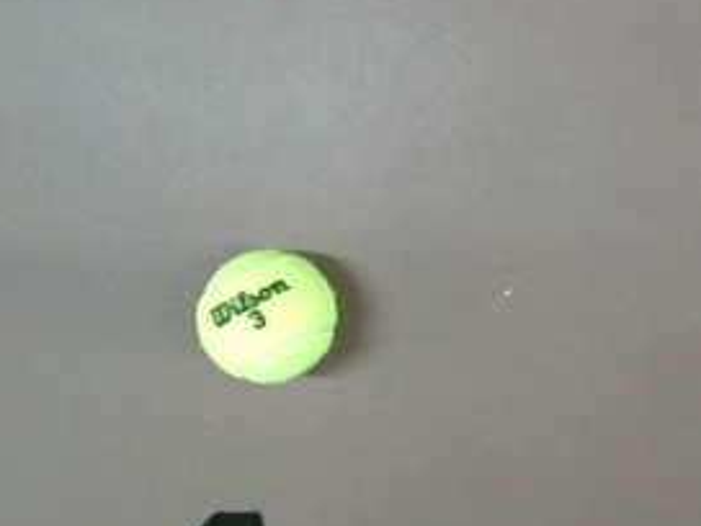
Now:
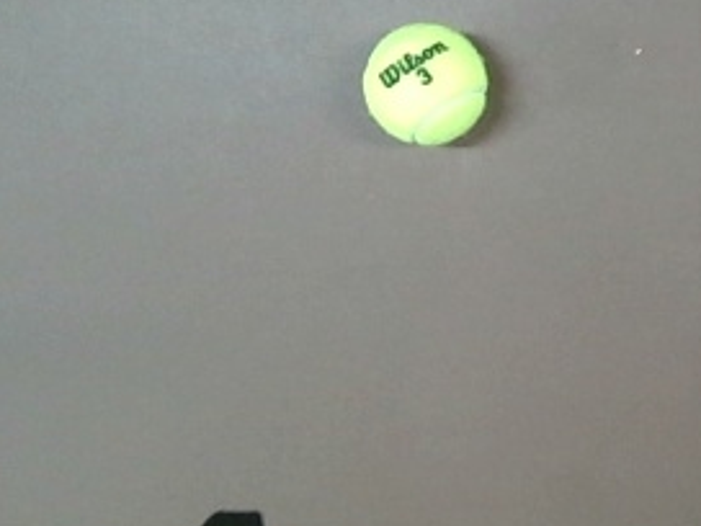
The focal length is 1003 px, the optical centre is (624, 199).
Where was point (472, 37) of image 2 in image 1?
[326, 268]
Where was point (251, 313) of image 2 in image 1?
out of view
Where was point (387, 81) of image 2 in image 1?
[218, 319]
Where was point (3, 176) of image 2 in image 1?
out of view
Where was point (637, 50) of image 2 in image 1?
[508, 290]
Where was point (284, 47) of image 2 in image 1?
[130, 251]
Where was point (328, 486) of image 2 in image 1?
out of view
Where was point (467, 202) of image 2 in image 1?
[312, 435]
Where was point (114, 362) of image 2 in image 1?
out of view
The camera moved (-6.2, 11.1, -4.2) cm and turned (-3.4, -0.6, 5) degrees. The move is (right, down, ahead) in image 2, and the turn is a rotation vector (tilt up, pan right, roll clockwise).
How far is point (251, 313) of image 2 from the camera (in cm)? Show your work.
In image 1: out of view, so can't triangulate
Depth ≈ 61.7 cm
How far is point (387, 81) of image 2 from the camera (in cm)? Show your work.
In image 1: (218, 319)
Lens distortion: small
Without the rotation = (218, 319) rotated by (3.4, 0.6, -5) degrees = (242, 293)
Shift in y = 293 - 81 = 212 px
Pixels from centre = 293 - 199 = 94 px
Depth = (focal length * move down - pixels from centre * move ahead) / shift = (1003 * 11.1 - 94 * (-4.2)) / 212 = (11133.3 - (-394.8)) / 212 = 11528.1 / 212 = 54.4 cm
